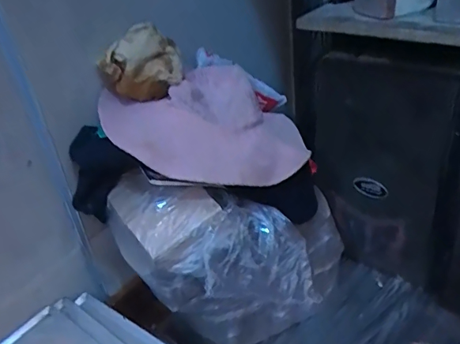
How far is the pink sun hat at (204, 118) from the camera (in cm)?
73.2
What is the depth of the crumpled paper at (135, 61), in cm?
71.3
